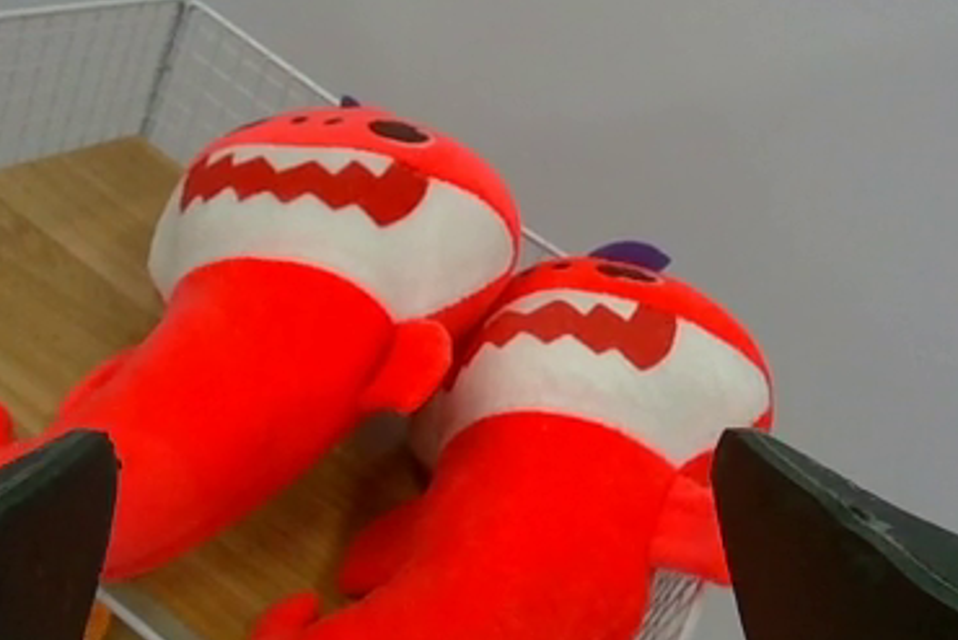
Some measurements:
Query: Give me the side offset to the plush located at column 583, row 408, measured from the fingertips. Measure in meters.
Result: Roughly 0.045 m to the right for the plush located at column 583, row 408.
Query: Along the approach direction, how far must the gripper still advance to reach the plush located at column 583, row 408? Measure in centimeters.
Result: Estimated 8.1 cm.
